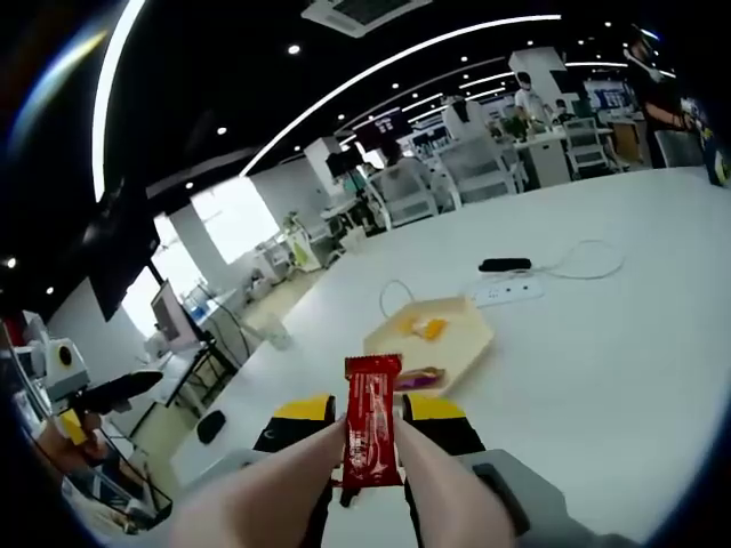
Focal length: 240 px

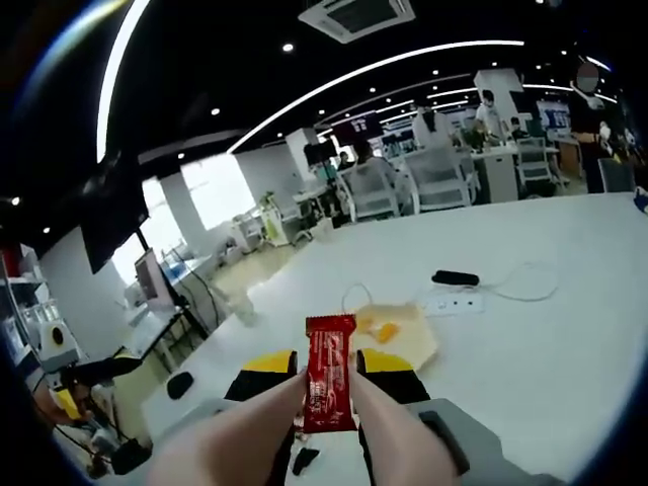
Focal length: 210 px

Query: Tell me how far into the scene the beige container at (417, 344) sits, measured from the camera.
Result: 32.2 cm
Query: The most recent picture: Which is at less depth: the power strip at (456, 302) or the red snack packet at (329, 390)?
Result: the red snack packet
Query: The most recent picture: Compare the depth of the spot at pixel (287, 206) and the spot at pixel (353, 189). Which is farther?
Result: the spot at pixel (287, 206)
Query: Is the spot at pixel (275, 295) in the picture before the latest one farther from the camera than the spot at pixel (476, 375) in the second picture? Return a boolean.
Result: true
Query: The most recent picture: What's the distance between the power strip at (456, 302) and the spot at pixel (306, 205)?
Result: 364.5 cm
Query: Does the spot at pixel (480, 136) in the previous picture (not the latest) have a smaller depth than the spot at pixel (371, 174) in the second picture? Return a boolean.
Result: true
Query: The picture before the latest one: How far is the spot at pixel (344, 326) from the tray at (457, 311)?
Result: 27.1 cm
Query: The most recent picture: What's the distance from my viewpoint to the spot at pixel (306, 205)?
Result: 383.5 cm
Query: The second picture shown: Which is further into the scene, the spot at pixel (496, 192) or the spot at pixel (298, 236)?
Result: the spot at pixel (298, 236)
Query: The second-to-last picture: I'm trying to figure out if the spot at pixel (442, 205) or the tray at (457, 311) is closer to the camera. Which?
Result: the tray at (457, 311)
